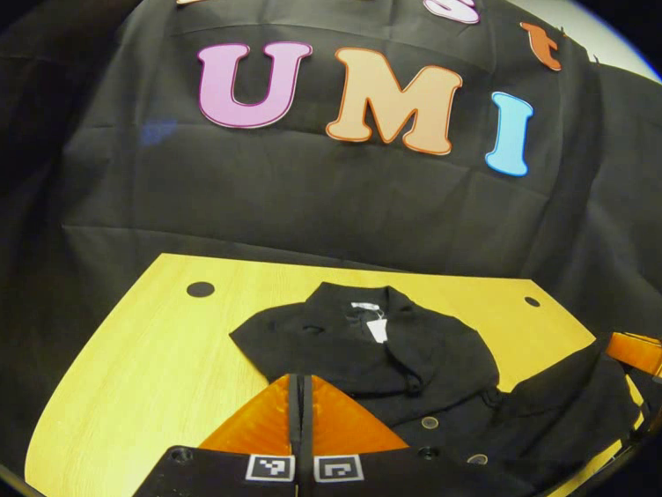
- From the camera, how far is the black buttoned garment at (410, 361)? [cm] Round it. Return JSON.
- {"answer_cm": 34}
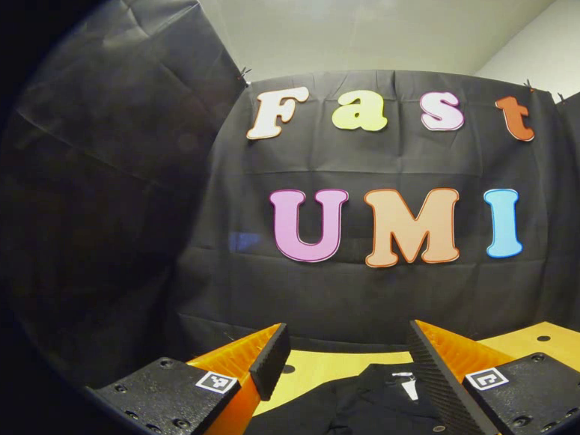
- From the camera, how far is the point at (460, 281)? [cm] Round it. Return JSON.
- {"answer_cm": 62}
